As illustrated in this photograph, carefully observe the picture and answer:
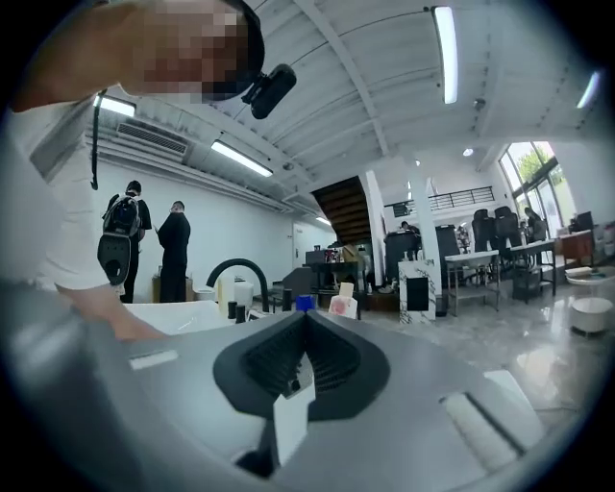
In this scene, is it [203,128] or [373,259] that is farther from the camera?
[373,259]

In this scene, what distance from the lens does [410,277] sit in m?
1.598

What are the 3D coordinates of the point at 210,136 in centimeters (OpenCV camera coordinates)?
(-164.1, -178.5, 185.8)

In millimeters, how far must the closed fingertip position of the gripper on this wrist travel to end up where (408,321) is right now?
2146

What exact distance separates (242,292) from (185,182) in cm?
261.0

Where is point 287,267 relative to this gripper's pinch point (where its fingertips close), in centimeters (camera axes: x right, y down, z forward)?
(-65.5, 79.5, 461.3)

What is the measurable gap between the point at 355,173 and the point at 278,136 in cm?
171.1

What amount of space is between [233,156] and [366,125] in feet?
7.258

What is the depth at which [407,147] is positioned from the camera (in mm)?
2103

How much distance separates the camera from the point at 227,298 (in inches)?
26.63

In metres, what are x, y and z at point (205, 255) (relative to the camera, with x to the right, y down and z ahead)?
(-2.206, 0.281, 2.729)

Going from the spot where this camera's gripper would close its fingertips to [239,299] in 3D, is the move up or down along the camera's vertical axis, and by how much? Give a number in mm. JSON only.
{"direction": "down", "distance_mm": 1140}

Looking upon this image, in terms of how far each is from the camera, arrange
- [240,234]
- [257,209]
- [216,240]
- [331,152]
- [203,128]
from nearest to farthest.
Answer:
[203,128] → [331,152] → [216,240] → [240,234] → [257,209]

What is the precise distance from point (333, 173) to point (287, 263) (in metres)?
3.103

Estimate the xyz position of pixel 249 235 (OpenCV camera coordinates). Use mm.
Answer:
(-1559, -165, 3704)

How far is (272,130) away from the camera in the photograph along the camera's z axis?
1.969 meters

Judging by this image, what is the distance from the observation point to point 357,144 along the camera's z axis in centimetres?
232.5

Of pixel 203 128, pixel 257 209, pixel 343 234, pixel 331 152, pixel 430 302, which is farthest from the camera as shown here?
pixel 343 234

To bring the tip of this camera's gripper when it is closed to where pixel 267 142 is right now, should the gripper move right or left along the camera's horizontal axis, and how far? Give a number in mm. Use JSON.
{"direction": "left", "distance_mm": 689}

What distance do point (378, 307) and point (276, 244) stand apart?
3.298m

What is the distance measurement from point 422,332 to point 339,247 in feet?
8.999

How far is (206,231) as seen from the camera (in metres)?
2.800

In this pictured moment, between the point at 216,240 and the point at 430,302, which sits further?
the point at 216,240

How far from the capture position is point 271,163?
2.789 m

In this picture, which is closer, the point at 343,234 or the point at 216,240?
the point at 216,240

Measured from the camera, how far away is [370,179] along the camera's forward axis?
318.3cm

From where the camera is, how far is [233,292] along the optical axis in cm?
70.5
